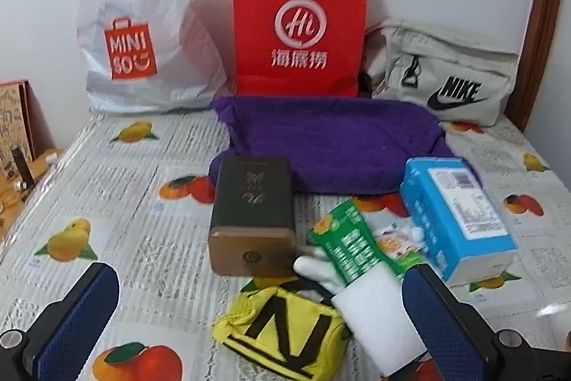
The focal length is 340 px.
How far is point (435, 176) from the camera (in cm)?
36.8
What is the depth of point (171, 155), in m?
0.486
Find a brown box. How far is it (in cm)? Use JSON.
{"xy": [253, 217], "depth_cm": 30.9}
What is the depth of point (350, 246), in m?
0.303
